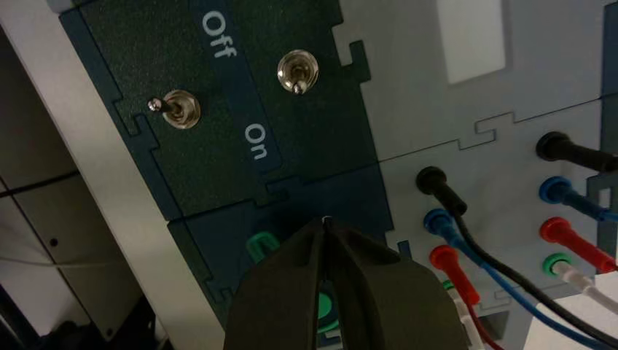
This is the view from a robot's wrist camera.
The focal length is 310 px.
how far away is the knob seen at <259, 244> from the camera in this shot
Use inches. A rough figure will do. 6
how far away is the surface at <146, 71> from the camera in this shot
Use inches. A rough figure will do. 5
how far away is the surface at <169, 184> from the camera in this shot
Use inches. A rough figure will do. 6
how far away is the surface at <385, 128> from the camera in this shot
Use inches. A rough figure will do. 5
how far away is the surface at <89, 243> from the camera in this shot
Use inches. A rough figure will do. 15
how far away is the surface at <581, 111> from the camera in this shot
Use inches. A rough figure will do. 5
